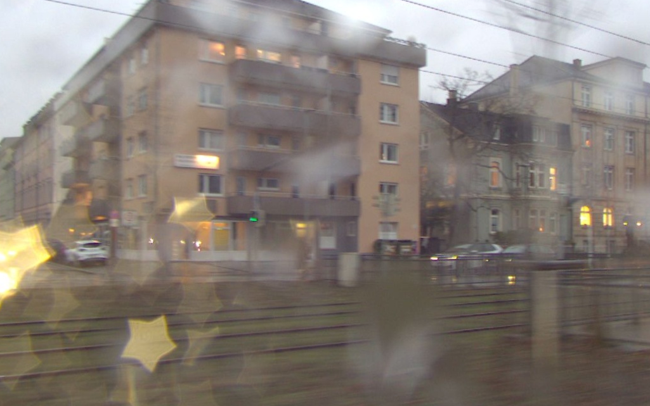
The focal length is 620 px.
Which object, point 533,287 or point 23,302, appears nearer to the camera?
point 533,287

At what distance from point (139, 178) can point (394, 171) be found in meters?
18.2

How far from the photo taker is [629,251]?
58.4 metres

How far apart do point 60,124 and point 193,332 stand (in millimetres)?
58519

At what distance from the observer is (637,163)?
65962 mm

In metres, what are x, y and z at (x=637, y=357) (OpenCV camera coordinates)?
(3.68, 1.76, 7.50)

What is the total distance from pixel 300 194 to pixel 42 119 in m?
42.9

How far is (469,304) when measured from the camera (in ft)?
45.5

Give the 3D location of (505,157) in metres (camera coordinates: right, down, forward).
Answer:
(15.57, -3.76, 55.15)

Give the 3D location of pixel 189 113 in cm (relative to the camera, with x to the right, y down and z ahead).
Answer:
(-846, -535, 3869)

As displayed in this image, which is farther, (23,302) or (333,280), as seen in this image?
(333,280)

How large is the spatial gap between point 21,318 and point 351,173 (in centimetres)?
3429

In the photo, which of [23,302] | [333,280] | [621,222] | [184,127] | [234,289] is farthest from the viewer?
[621,222]

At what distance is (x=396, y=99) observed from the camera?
46428 mm

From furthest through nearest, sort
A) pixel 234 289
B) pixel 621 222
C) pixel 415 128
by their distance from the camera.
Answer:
pixel 621 222 > pixel 415 128 > pixel 234 289

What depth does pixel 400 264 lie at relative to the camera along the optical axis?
18818 millimetres

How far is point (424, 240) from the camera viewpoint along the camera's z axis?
172 ft

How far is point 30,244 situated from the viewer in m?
49.7

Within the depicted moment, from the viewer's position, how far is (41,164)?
71.3 m

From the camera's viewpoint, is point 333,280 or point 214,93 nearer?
point 333,280

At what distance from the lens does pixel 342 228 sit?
4492 cm

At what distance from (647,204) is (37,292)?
66.1m

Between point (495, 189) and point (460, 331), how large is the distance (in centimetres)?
4576
